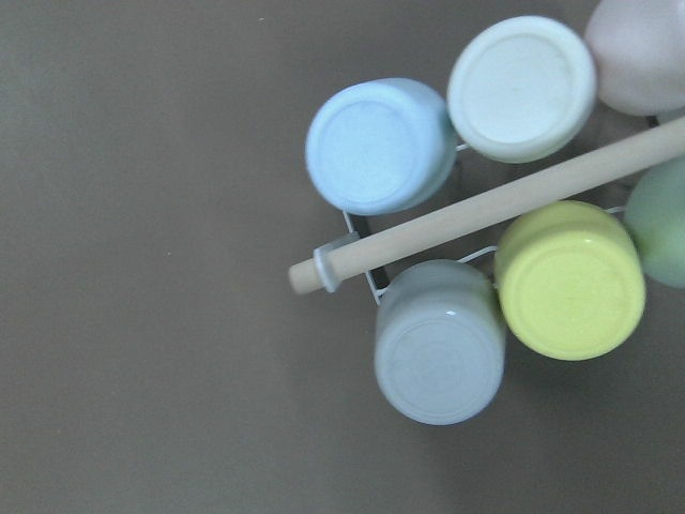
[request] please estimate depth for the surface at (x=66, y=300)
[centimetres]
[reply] 42.1 cm.
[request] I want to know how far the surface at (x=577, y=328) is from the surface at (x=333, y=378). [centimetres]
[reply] 21.5 cm.
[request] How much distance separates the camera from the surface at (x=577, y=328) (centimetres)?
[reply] 22.6 cm.
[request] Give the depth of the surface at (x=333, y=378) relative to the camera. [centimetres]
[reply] 39.6 cm.
